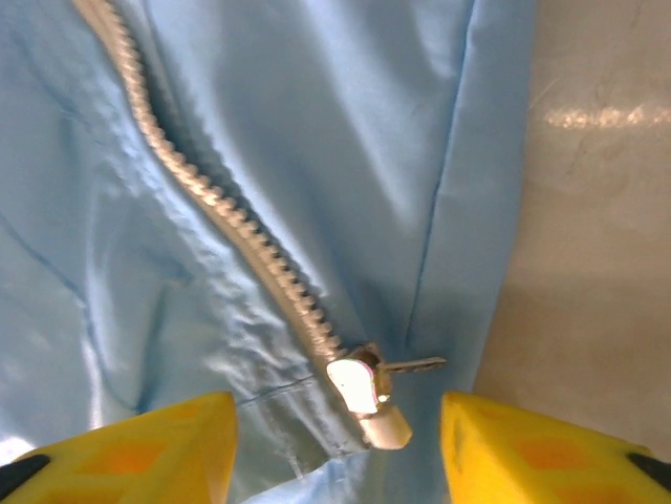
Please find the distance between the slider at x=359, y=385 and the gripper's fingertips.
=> 0.7 centimeters from the fingertips.
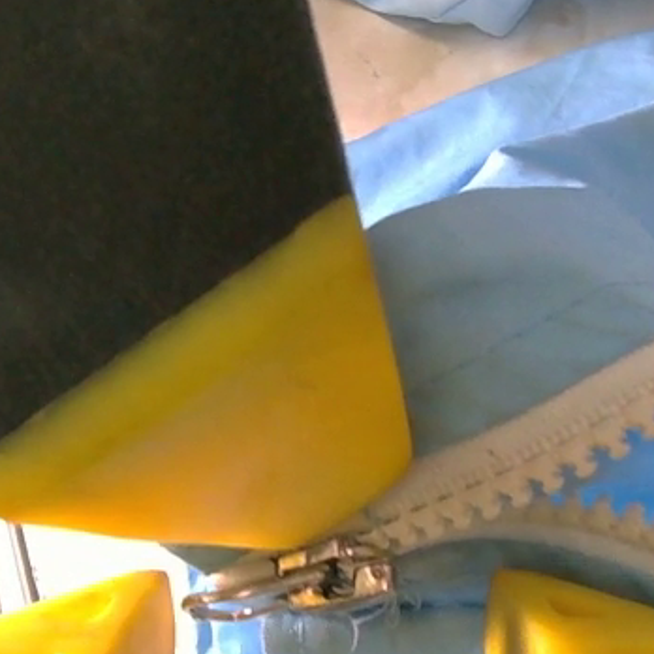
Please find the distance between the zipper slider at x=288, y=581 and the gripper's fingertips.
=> 1.5 centimeters from the fingertips.
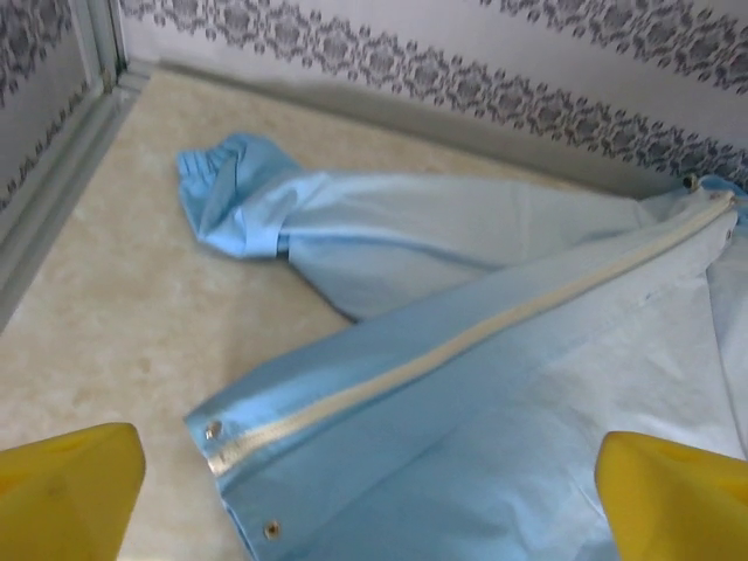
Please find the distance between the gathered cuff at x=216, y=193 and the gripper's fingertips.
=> 39.3 centimeters from the fingertips.
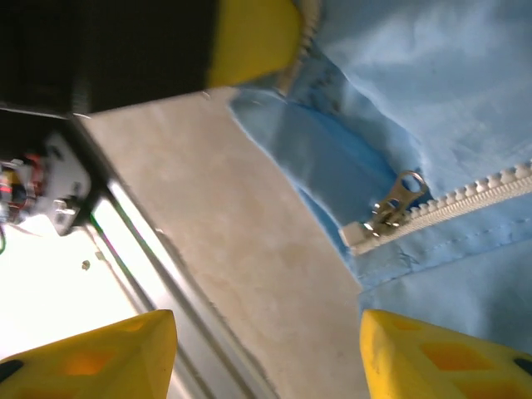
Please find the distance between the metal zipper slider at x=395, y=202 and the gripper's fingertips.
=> 6.8 centimeters from the fingertips.
